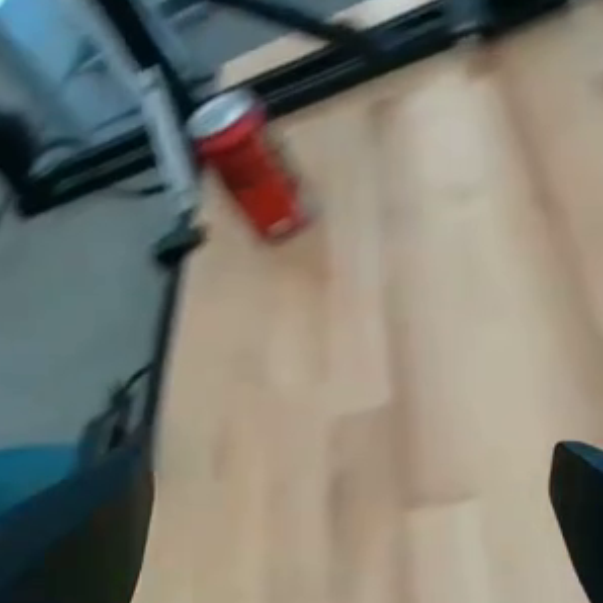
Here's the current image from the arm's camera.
Along its longest axis, the red can measures 13 cm.
The estimated width of the red can is 5 cm.
From where the picture was taken, the red can is about 52 cm away.
